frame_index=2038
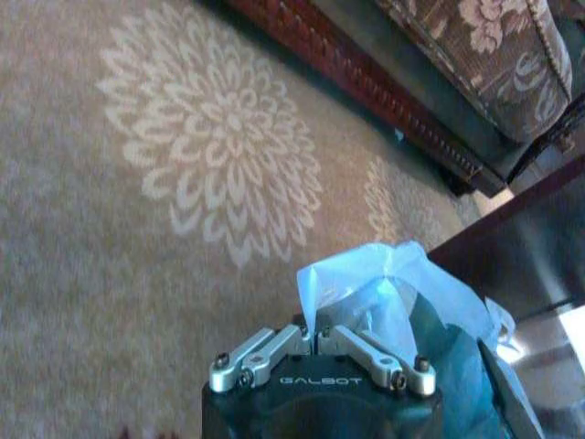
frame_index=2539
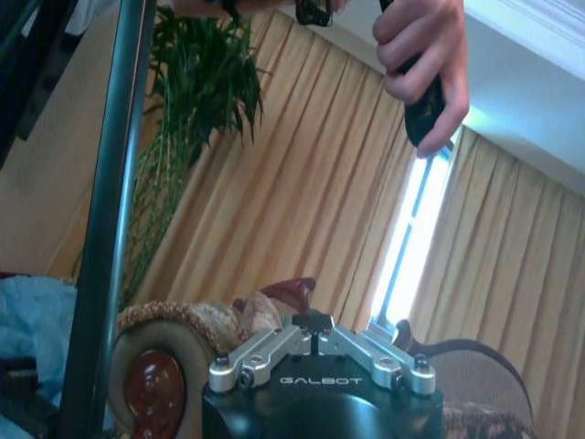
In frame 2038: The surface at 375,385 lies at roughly 0.12 m from the camera.
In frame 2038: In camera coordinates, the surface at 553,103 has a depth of 0.85 m.
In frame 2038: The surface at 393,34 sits 0.70 m from the camera.
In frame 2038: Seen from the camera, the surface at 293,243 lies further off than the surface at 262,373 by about 0.44 m.
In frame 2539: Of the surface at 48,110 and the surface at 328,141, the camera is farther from the surface at 328,141.
